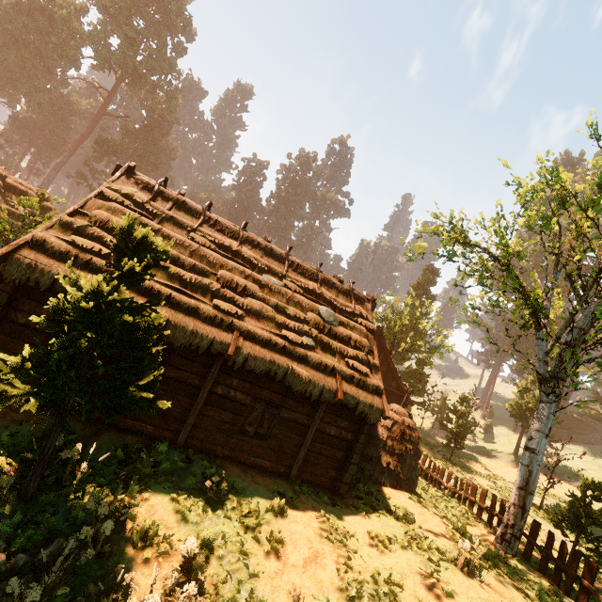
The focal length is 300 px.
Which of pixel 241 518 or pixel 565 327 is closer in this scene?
pixel 241 518

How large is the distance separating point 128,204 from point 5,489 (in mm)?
8815

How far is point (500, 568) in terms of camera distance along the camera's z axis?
30.0ft

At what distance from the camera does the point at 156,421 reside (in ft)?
30.0

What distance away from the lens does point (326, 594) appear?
657 centimetres

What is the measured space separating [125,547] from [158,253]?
625cm

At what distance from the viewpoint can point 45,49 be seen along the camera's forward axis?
48.9 meters

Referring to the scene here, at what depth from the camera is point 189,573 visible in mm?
6258

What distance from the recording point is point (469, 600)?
676 cm

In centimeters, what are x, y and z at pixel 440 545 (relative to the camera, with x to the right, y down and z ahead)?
(409, 715, 881)

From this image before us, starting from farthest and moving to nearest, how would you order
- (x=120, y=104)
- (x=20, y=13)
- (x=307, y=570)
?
(x=120, y=104) → (x=20, y=13) → (x=307, y=570)

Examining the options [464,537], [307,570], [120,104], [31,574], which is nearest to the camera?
[31,574]

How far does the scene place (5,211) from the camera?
1280cm

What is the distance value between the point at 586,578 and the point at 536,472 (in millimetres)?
2791

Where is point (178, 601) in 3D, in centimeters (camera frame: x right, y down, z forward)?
(-199, 488, 489)

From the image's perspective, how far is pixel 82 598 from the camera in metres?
5.17

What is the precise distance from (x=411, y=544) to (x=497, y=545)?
477 cm

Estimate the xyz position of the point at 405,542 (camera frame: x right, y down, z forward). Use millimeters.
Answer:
(2883, 6632, 8273)

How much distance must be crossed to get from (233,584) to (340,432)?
18.6 feet

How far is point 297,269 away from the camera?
13906mm

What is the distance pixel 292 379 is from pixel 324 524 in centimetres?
413

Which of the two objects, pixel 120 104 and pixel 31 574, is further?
pixel 120 104

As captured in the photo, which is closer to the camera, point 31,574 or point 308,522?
point 31,574
